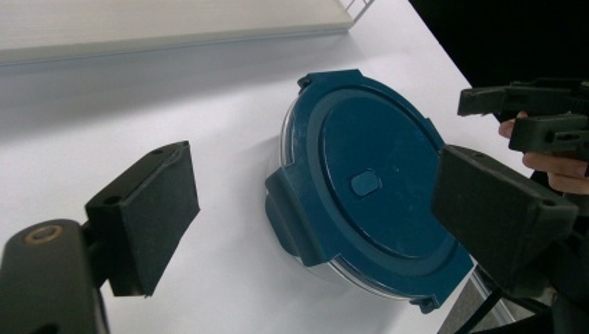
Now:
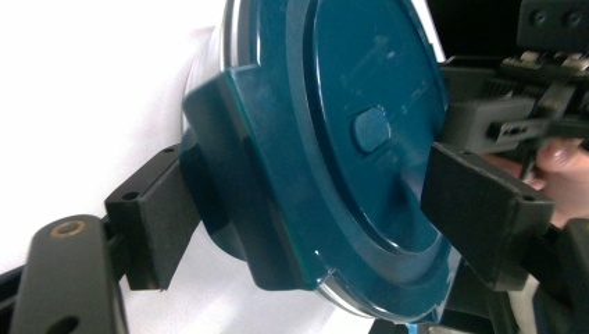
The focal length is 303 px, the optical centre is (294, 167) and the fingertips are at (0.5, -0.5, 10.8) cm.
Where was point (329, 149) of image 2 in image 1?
[335, 196]
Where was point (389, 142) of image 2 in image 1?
[381, 189]
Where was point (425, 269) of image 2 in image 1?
[428, 271]
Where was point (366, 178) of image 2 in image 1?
[365, 211]
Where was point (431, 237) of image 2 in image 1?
[432, 246]
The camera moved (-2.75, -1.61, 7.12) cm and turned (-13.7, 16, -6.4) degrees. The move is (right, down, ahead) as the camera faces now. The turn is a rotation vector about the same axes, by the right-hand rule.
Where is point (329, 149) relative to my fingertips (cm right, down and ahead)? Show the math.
In image 1: (335, 196)
Lens distortion: small
Without the rotation = (335, 196) rotated by (13.7, -16, 6.4) degrees = (250, 122)
Parallax in x = 250 - 329 = -79 px
Pixels from centre = 250 - 294 = -44 px
Depth = (focal length * move right - pixels from centre * move ahead) / parallax = (303 * (-2.75) - (-44) * 7.12) / (-79) = (-833.25 - (-313.28)) / (-79) = -519.97 / (-79) = 6.6 cm
Right of the camera = (x - centre x) * depth / focal length = (329 - 294) * 6.6 / 303 = 0.8 cm
Down from the camera = (y - centre y) * depth / focal length = (149 - 167) * 6.6 / 303 = -0.4 cm
Offset = (right, down, depth) - fingertips = (0.8, -0.4, 6.6) - (0.5, -0.5, 10.8) = (0.3, 0.1, -4.2) cm
Between the fingers? maybe
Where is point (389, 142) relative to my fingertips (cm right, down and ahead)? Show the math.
In image 1: (381, 189)
Lens distortion: small
Without the rotation = (381, 189) rotated by (13.7, -16, 6.4) degrees = (295, 121)
Parallax in x = 295 - 389 = -94 px
Pixels from centre = 295 - 294 = 1 px
Depth = (focal length * move right - pixels from centre * move ahead) / parallax = (303 * (-2.75) - 1 * 7.12) / (-94) = (-833.25 - 7.12) / (-94) = -840.37 / (-94) = 8.9 cm
Right of the camera = (x - centre x) * depth / focal length = (389 - 294) * 8.9 / 303 = 2.8 cm
Down from the camera = (y - centre y) * depth / focal length = (142 - 167) * 8.9 / 303 = -0.7 cm
Offset = (right, down, depth) - fingertips = (2.8, -0.7, 8.9) - (0.5, -0.5, 10.8) = (2.3, -0.2, -1.9) cm
Between the fingers? maybe
